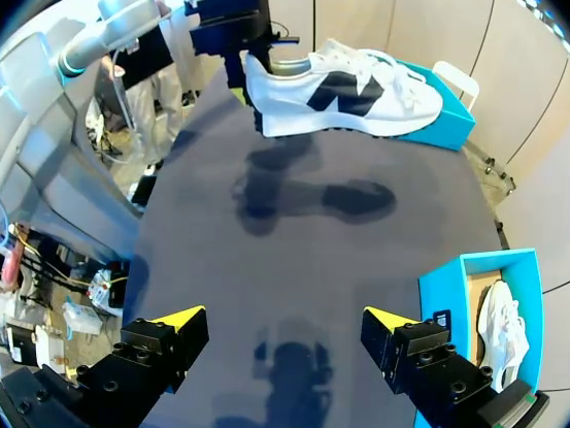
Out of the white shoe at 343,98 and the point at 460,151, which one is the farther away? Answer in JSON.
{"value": "point at 460,151"}
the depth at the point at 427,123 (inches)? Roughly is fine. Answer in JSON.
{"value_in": 9}
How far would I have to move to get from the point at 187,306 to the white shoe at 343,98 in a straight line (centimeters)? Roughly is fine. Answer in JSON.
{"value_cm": 44}
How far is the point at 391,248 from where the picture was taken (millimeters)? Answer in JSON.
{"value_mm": 406}
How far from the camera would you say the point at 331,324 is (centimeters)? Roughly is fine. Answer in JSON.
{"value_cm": 34}
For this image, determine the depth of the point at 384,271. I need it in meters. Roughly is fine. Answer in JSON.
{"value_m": 0.38}
